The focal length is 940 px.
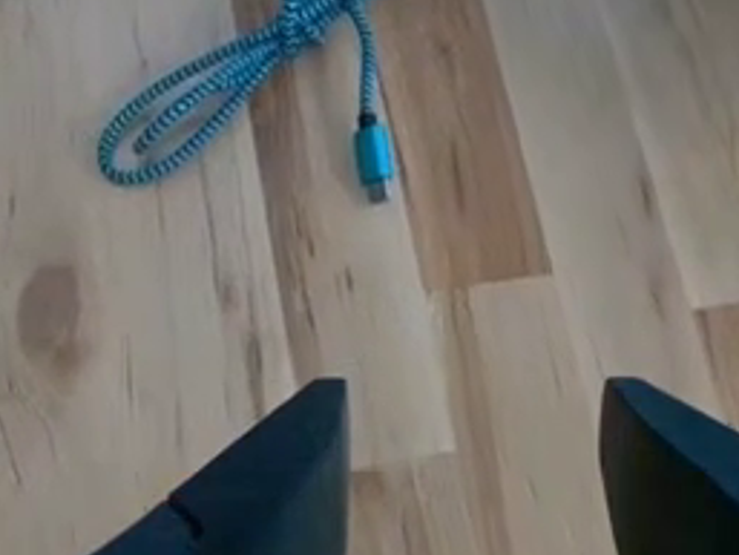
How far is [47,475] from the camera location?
0.256 meters

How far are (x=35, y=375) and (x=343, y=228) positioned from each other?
9.9 cm

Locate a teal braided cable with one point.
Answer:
[283,38]

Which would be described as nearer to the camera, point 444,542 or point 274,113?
point 444,542

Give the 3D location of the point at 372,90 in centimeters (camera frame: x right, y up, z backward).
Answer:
(0.1, 6.1, -30.2)

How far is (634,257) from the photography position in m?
0.306

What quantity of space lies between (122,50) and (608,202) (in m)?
0.167

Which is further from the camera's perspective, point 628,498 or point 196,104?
point 196,104

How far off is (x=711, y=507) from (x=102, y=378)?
0.217 meters

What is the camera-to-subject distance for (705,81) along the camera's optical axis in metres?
0.333

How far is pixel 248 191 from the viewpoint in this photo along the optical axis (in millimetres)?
291

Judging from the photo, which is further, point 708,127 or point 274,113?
point 708,127

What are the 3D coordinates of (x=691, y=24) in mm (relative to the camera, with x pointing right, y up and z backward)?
(121, 95, -341)

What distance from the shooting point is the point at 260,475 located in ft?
0.260

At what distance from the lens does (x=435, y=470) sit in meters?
0.274

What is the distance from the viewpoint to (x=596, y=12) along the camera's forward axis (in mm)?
335

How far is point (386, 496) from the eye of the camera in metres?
0.269

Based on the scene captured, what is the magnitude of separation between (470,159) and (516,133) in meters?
0.020
